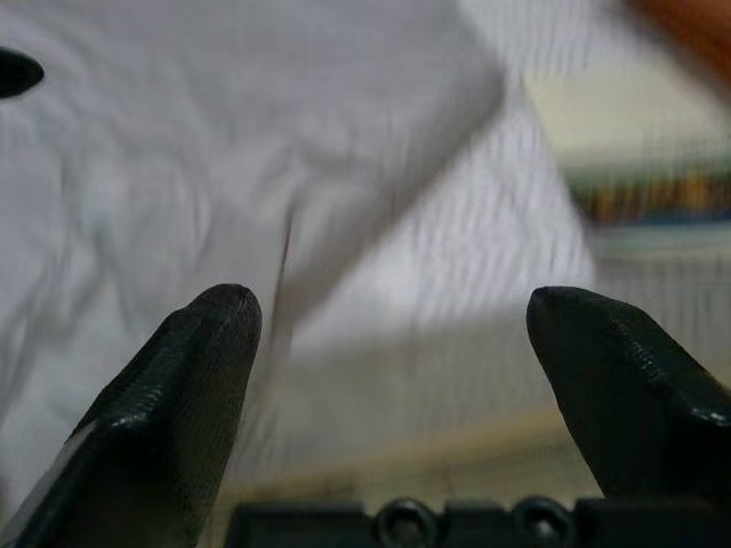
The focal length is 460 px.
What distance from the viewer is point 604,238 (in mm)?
389

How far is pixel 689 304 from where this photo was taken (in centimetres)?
38.9

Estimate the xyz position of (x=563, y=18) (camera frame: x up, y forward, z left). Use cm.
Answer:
(36.1, 65.9, -28.5)

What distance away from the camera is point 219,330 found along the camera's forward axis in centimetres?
7.8

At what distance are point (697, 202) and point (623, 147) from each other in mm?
91

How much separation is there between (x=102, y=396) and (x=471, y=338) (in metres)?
0.338

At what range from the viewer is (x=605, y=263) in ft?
1.226

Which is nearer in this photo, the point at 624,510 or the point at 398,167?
the point at 624,510

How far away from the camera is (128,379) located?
63mm

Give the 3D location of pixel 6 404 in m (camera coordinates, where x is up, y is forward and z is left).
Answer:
(-0.092, 0.312, 0.244)

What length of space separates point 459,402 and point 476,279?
0.411 feet

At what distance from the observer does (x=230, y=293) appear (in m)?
0.093

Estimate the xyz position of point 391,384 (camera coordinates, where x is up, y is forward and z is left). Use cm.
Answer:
(-9.8, 39.3, -2.2)

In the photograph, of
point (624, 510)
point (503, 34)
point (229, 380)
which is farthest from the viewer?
point (503, 34)

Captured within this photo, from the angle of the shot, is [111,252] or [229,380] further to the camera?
[111,252]

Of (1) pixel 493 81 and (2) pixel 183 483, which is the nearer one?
(2) pixel 183 483

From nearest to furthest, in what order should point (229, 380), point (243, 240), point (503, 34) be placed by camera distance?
point (229, 380) → point (243, 240) → point (503, 34)

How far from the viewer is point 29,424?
0.305 meters

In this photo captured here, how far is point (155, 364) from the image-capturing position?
0.066 m

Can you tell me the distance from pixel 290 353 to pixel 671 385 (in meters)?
0.318

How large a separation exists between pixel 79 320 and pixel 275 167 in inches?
7.45

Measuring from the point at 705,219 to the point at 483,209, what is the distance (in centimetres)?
18.3

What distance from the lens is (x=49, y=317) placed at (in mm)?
332
